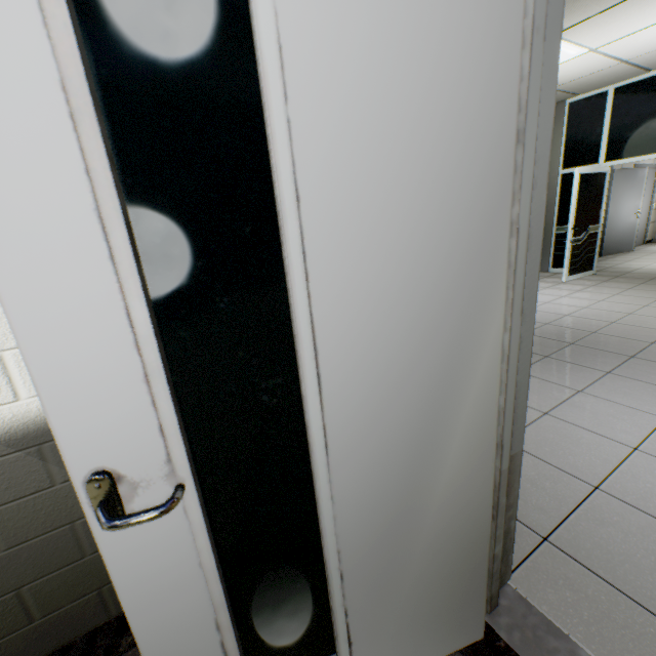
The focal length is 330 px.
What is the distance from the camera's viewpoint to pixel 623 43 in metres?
4.19

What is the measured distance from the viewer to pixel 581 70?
16.1 ft

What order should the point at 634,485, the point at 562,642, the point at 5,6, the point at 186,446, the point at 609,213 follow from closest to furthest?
the point at 5,6, the point at 186,446, the point at 562,642, the point at 634,485, the point at 609,213

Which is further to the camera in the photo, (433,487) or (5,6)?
(433,487)

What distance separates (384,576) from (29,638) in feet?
4.42

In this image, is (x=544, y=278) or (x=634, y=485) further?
(x=544, y=278)

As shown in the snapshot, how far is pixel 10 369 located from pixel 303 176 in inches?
43.5

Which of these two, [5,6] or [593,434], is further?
[593,434]

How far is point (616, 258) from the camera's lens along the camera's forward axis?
26.3 feet

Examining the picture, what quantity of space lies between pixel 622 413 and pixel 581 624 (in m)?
1.67

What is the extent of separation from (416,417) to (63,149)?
850 mm

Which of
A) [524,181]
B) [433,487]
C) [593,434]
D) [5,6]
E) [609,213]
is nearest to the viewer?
[5,6]

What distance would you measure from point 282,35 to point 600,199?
310 inches

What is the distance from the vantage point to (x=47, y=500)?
3.73 ft

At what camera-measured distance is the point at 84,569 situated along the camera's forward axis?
1.25m

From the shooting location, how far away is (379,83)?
590mm

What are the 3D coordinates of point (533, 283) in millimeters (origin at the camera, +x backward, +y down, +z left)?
(-968, -132, -607)

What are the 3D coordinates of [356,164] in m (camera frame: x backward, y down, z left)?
(-0.61, -0.31, -0.05)

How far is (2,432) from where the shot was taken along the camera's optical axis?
104 centimetres

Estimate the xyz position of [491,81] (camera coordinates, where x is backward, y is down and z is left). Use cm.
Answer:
(-65, -49, -32)

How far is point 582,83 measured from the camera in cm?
548

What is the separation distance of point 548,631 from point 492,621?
0.18m

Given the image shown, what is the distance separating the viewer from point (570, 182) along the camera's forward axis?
6.56 metres
